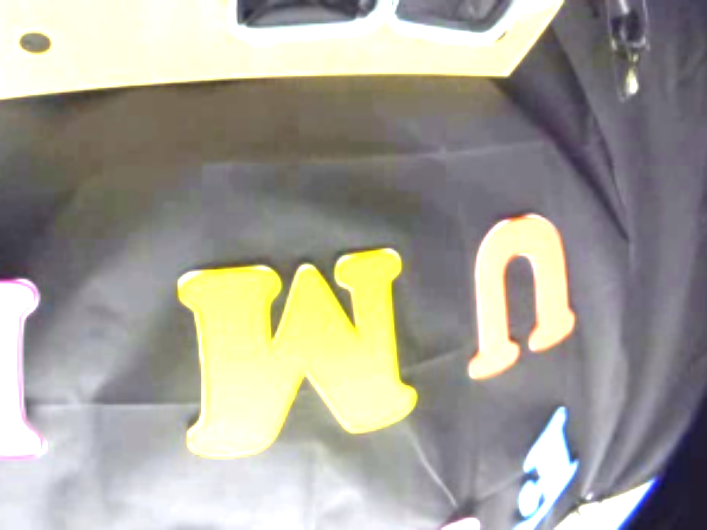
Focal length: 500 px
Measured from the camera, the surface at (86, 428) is 638 millimeters away.
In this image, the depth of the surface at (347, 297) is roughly 806 millimeters.
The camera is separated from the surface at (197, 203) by 740 millimeters.
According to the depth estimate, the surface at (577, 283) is 976 millimeters from the camera.
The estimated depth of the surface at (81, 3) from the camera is 530 millimeters.
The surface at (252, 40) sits 722 millimeters from the camera.
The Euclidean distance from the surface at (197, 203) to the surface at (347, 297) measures 289 millimeters.
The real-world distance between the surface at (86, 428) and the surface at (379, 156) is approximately 682 millimeters.
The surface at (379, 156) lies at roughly 863 millimeters from the camera.
